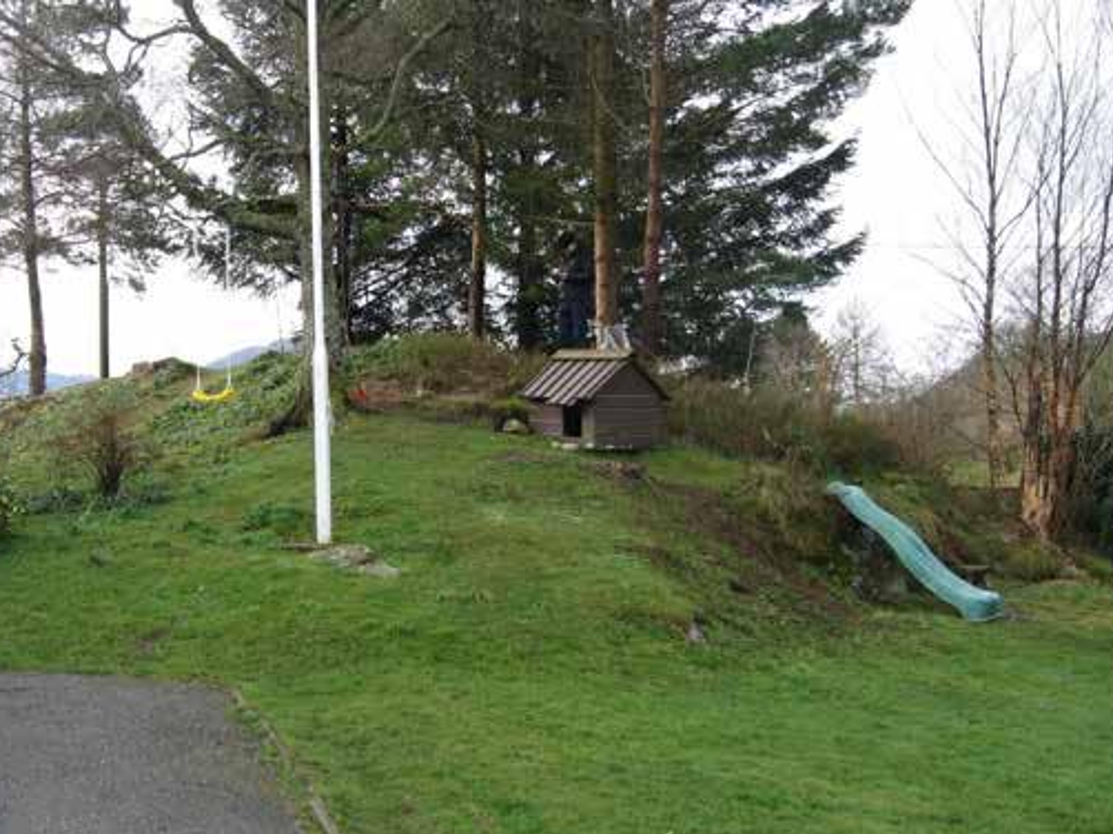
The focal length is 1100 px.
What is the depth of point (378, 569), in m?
9.430
